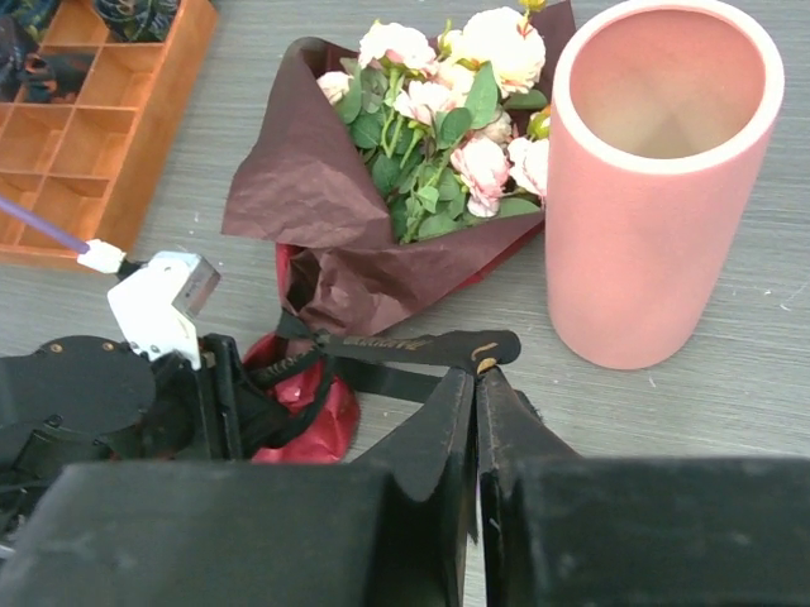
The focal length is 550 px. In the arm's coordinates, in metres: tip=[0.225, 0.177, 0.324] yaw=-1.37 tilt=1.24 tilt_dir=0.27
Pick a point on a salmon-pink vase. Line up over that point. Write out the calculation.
Salmon-pink vase: pixel (670, 68)
Where the gripper would land: (554, 466)
Offset right in the picture ≈ 0.078 m
Offset up in the picture ≈ 0.154 m
Picture right, in the arm's axes = (cos(yaw), sin(yaw)) = (cos(-1.37), sin(-1.37)) = (0.199, -0.980)
Picture up, in the arm's axes = (-sin(yaw), cos(yaw)) = (0.980, 0.199)
Move = offset right * picture right + offset up * picture up = 0.078 * (0.199, -0.980) + 0.154 * (0.980, 0.199) = (0.166, -0.046) m
Target = tip + move = (0.225, 0.177) + (0.166, -0.046) = (0.391, 0.131) m
Length of the move = sqrt(0.166^2 + (-0.046)^2) = 0.172 m
Lined up before moving (within 0.02 m)? 0.172 >= 0.02, so no
